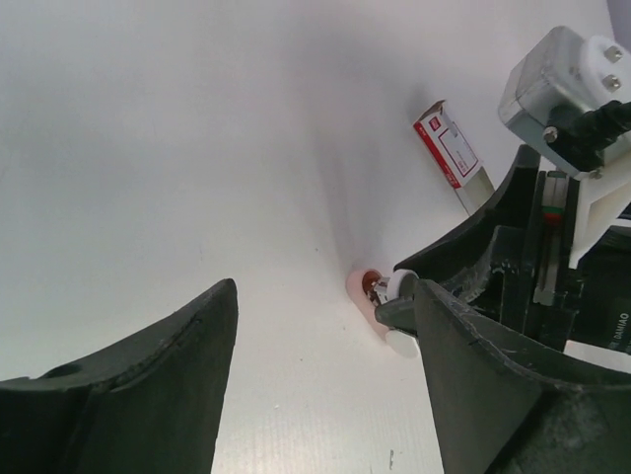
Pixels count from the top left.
How far away does the point at (565, 253) sit from the point where this was shot? [metres] Round it.
0.16 metres
What is the depth value of the point at (322, 189)? [metres] Round it.
0.29 metres
Need depth of the point at (593, 69) from the camera. [metres] Round it.
0.13 metres
